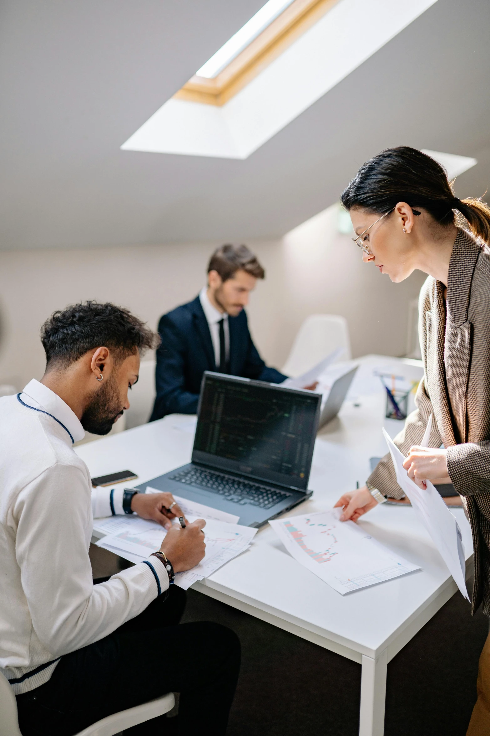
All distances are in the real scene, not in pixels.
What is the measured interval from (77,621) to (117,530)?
1.43 feet

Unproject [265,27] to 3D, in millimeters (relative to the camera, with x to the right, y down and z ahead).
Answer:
(95, -1613, 2740)

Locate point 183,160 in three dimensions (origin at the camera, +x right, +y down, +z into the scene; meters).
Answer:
(-0.31, -1.03, 2.88)

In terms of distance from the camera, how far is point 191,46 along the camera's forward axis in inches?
84.6

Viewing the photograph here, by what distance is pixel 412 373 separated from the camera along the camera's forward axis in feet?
9.78

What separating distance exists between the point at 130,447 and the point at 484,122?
6.16ft

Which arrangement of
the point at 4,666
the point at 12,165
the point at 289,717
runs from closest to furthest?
the point at 4,666
the point at 289,717
the point at 12,165

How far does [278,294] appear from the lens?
4.67 meters

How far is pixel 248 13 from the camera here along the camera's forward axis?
6.81 feet

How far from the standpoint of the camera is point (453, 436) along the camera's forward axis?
49.5 inches

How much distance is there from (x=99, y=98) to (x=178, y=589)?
1803mm

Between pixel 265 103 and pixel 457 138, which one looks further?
pixel 265 103

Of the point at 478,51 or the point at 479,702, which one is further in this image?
the point at 478,51

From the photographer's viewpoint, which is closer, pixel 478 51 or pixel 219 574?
pixel 219 574

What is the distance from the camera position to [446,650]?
6.66 ft

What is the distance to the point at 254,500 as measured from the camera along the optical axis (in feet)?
5.27

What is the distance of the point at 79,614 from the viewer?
3.35ft

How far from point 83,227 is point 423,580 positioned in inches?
99.2

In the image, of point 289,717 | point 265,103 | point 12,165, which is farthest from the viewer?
point 265,103

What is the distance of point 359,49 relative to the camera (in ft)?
8.31

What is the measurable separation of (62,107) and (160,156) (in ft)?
2.14

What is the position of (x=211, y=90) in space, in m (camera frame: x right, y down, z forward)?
(-0.17, -1.45, 3.01)

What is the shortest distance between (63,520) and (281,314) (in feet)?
12.7
